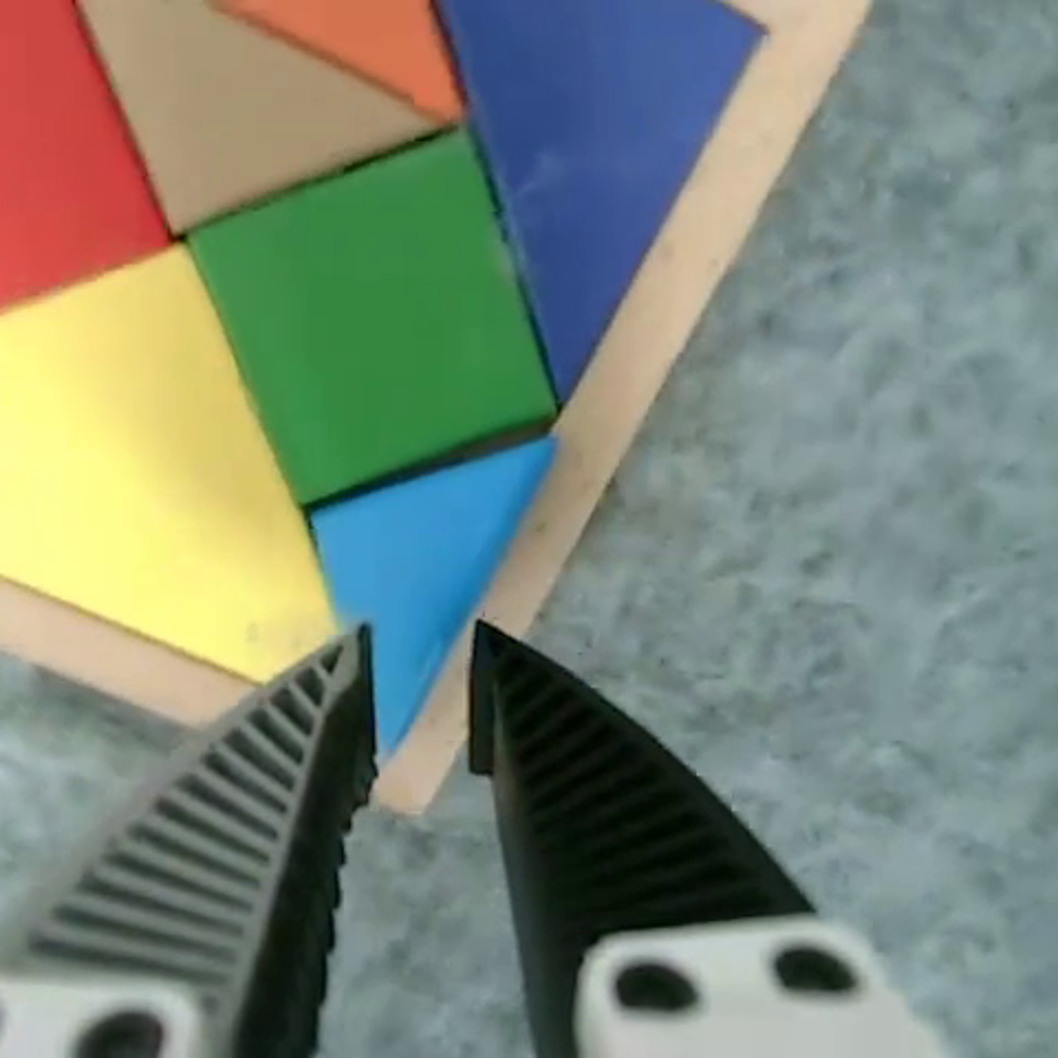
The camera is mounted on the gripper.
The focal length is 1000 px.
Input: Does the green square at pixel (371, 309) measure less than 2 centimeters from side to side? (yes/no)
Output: no
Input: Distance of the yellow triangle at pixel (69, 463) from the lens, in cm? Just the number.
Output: 12.7
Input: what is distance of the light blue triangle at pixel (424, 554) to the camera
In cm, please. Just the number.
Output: 13.0
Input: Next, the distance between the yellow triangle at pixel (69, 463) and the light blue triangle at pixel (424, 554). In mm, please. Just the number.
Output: 46
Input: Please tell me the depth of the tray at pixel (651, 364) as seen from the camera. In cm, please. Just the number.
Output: 12.3
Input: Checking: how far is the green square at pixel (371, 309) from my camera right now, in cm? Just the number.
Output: 12.0
